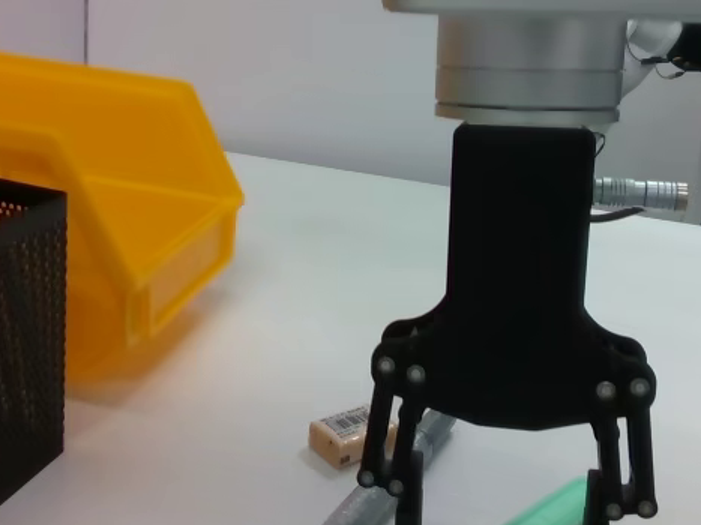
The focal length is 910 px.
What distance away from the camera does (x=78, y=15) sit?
0.82 metres

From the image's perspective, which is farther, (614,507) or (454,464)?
(454,464)

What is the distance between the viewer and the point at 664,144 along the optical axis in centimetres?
219.0

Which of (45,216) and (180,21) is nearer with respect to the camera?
(45,216)

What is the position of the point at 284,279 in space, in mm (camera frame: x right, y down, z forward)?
(-41, 11, 564)

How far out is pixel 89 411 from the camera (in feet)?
1.33

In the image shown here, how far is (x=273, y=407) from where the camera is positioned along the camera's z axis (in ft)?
1.39

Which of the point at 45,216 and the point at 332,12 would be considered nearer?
the point at 45,216

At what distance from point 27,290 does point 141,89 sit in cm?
19.8

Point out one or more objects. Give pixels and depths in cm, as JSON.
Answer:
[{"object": "silver glue stick", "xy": [353, 524], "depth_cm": 32.8}, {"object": "yellow trash can", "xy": [87, 191], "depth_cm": 37.2}, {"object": "tan eraser", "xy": [348, 429], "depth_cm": 38.5}]

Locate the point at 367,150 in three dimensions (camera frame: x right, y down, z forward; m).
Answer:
(0.015, -0.104, 0.842)

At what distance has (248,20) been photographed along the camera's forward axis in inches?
31.96

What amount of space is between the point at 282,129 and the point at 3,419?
548 mm

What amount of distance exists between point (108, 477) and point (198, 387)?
78 mm

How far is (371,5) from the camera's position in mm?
794

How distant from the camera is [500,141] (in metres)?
0.24

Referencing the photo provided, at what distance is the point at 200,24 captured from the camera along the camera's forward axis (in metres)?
0.82

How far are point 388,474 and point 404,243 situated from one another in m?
0.37
